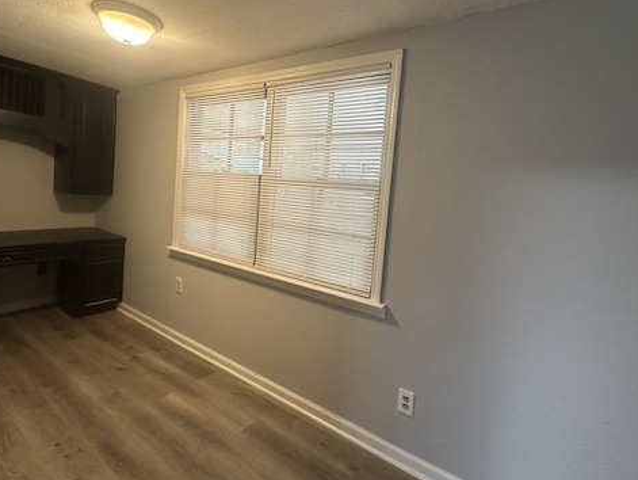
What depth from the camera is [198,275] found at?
2940 mm

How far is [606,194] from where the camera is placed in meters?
1.51

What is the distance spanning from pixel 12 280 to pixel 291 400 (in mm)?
2789

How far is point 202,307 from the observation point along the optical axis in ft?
9.60

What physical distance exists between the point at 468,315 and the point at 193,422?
1.63m

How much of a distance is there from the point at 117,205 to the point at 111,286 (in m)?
0.79

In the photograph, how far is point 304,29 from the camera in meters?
1.93

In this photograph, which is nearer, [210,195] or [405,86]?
[405,86]

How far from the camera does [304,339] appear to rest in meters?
2.36

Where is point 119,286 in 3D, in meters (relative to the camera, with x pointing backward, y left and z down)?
(-3.58, 1.92, 0.44)

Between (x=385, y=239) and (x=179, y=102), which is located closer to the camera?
(x=385, y=239)

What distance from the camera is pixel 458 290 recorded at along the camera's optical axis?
5.99 feet

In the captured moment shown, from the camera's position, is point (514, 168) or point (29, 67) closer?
point (514, 168)

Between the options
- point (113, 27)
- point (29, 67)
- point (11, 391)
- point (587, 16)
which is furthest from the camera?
point (29, 67)

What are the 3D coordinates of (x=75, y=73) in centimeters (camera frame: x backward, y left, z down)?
(-306, 210, -143)

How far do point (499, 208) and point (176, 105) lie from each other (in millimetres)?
2554

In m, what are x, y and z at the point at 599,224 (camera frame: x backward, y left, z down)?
(-1.53, -1.11, -0.07)

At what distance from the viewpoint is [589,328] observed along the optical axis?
1.58m

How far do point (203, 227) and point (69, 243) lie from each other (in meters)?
1.26

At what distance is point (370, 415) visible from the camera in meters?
2.14

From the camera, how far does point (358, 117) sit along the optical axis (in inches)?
81.3

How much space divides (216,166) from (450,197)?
1730 mm

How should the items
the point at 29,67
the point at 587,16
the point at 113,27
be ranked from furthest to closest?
the point at 29,67, the point at 113,27, the point at 587,16
